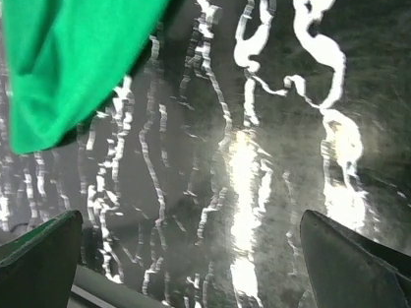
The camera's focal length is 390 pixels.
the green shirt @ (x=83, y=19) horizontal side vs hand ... left
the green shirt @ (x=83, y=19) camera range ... 30.7 centimeters
